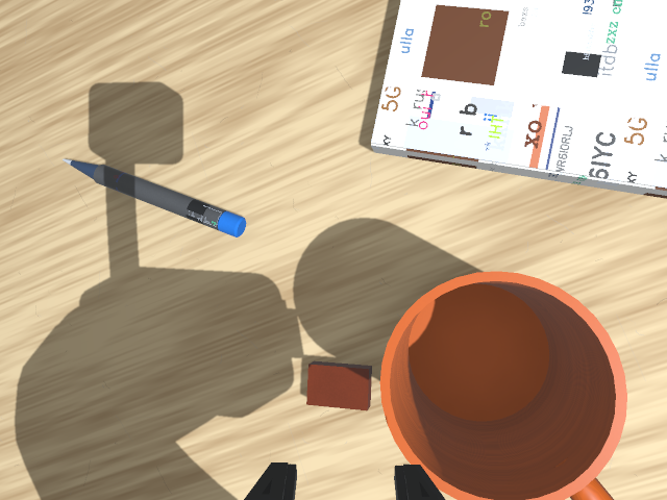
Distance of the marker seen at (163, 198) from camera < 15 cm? no
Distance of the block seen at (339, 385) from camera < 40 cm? yes
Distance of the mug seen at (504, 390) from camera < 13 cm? no
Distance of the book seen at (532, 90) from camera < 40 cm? yes
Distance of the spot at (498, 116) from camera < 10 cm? no
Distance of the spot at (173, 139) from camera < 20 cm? no
